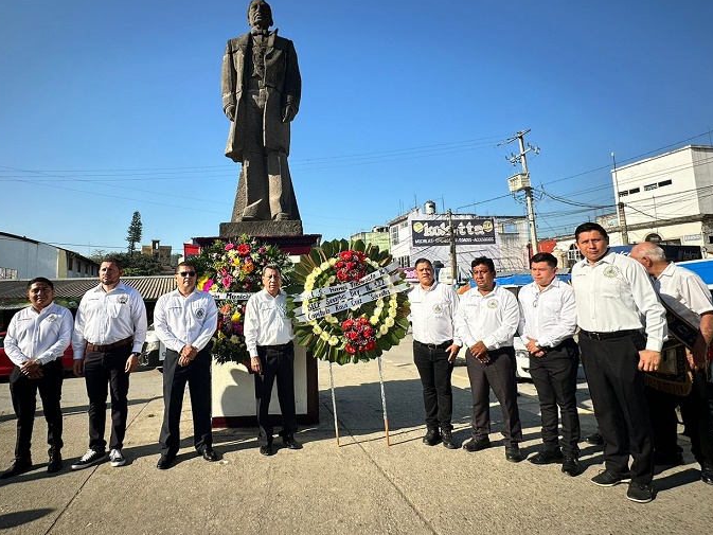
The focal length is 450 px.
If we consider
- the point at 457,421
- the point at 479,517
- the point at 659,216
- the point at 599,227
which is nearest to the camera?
the point at 479,517

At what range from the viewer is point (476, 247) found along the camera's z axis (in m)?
40.8

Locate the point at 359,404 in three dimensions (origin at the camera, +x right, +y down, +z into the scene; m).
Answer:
(0.02, 2.05, 6.90)

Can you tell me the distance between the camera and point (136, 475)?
3.95 meters

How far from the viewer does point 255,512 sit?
3.27m

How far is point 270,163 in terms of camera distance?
7349mm

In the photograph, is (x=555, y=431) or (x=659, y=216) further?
(x=659, y=216)

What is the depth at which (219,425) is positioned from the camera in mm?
5432

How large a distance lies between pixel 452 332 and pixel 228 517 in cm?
284

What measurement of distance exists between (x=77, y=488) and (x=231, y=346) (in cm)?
186

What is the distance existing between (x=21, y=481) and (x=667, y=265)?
19.8 ft

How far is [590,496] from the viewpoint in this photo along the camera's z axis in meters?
3.61

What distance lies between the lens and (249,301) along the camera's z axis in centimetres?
469

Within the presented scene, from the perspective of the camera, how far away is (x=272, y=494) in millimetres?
3580

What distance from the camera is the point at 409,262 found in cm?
4081

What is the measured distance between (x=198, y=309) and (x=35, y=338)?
154cm

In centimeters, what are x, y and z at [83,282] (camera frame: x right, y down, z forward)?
(-1361, 73, 2109)

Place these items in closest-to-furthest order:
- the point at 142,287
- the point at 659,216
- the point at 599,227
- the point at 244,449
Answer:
the point at 599,227, the point at 244,449, the point at 142,287, the point at 659,216

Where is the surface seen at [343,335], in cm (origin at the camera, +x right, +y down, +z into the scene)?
(-15, 70, 473)

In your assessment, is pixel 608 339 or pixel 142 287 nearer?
pixel 608 339

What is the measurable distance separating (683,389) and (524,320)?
4.44 feet

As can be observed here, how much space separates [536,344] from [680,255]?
46.9 feet

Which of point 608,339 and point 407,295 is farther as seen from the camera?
point 407,295
